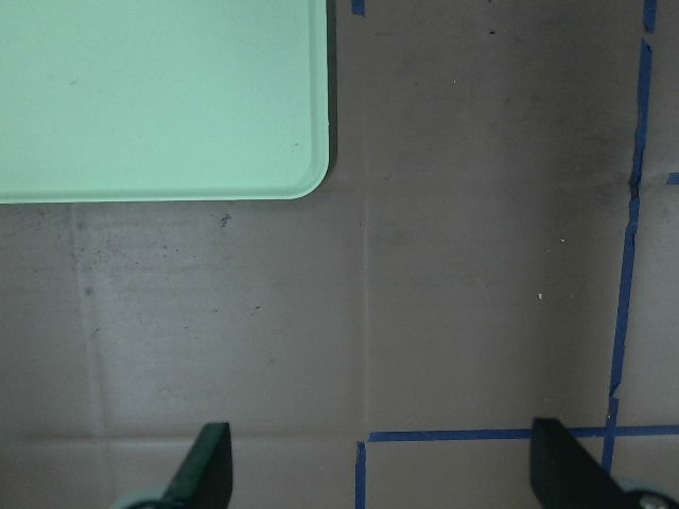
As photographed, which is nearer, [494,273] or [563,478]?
[563,478]

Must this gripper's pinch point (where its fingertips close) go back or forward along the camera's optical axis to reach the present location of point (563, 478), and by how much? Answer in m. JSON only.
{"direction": "back", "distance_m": 0.037}

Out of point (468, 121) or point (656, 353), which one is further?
point (656, 353)

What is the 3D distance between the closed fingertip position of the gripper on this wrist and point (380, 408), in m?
0.313

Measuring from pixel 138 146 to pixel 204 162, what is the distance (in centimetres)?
5.5

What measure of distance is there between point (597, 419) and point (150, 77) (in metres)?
0.503

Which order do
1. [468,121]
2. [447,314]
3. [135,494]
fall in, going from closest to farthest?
[468,121] < [447,314] < [135,494]

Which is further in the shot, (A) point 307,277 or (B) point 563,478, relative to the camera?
(A) point 307,277

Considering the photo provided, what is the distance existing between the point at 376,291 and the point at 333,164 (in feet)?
0.382

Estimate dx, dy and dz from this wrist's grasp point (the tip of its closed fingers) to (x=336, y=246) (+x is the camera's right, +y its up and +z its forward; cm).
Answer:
(-1.6, 6.6, 26.9)

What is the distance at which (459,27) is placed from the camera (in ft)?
1.298

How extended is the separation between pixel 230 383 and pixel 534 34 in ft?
1.301

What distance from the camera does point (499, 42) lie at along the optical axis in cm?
39.8

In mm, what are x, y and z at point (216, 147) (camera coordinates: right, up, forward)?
(-103, 90, 410)

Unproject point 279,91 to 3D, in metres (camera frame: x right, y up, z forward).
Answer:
(-0.050, 0.134, 0.402)

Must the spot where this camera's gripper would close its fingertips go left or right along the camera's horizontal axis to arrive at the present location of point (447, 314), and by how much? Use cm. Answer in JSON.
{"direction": "right", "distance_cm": 8.3}

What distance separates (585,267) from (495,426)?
0.556ft

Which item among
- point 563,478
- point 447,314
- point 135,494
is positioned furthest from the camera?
point 135,494

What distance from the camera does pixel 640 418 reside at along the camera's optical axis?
0.467 metres

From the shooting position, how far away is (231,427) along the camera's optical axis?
46.1 cm

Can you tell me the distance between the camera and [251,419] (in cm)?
46.0

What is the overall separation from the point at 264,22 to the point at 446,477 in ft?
1.445

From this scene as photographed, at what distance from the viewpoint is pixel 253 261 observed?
1.412ft

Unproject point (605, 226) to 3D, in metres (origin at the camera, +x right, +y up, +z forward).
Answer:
(0.231, 0.026, 0.430)

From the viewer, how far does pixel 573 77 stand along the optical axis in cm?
40.5

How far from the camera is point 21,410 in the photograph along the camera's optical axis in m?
0.454

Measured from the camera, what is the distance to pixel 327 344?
44.7 centimetres
